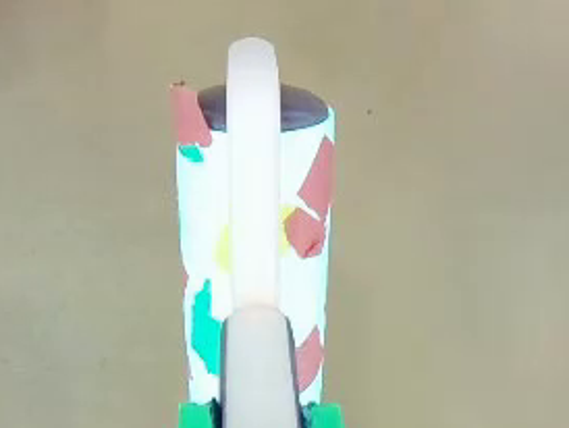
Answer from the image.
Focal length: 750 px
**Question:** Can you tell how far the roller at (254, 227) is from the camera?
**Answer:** Estimated at 174 millimeters.

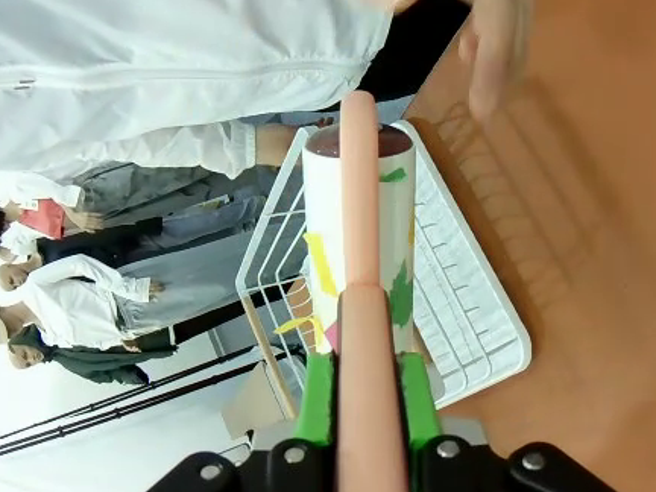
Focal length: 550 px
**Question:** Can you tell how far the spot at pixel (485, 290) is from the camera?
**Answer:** Estimated at 585 millimeters.

